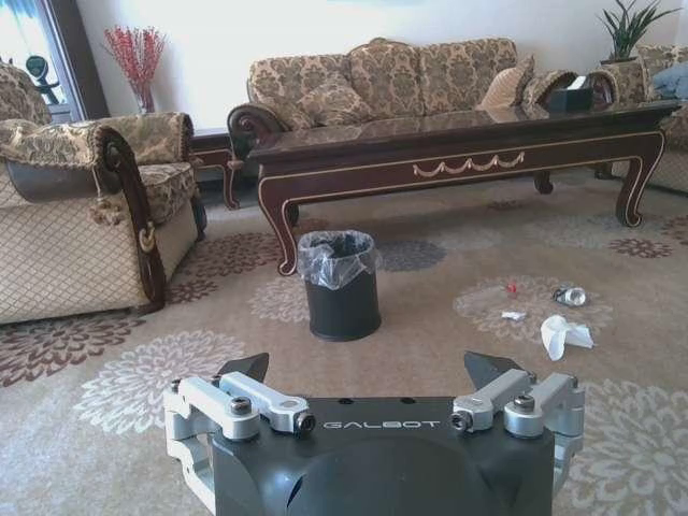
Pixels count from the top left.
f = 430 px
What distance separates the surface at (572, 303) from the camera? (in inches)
About 51.0 in
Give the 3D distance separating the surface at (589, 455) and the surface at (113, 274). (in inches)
About 57.2 in
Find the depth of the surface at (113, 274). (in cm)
About 144.1 cm
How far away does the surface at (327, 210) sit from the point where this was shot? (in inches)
About 104.6 in
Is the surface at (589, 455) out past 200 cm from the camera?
No
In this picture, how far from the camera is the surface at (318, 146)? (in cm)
About 156.1 cm
